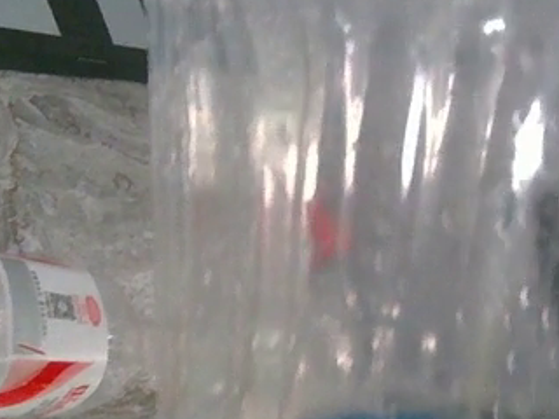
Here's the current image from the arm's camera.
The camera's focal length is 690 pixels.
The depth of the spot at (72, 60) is 0.405 m.
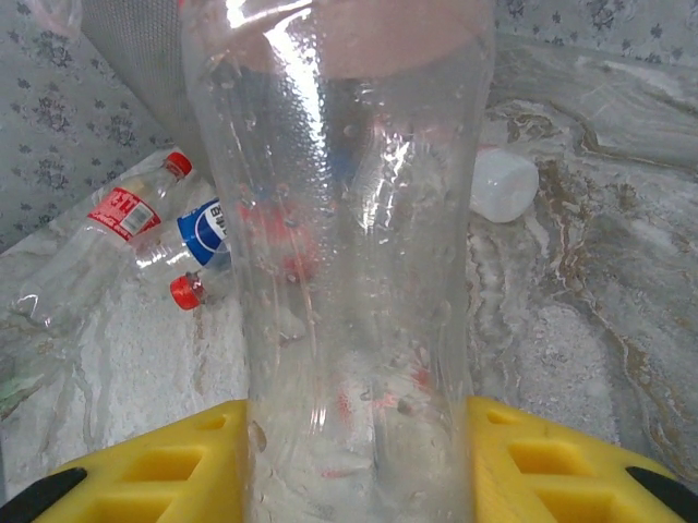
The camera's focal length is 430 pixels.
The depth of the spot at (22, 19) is 0.516 m.
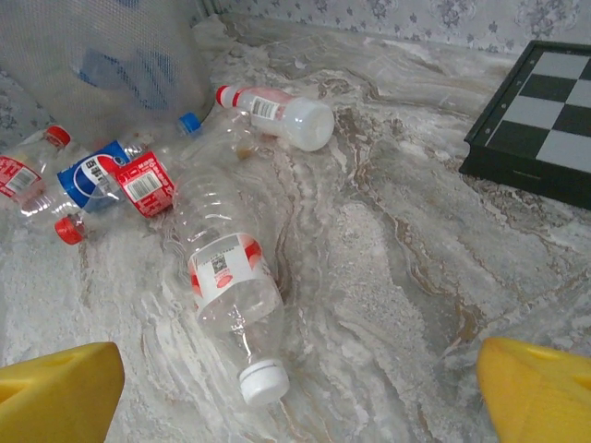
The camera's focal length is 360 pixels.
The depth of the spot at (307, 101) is 0.384 m.
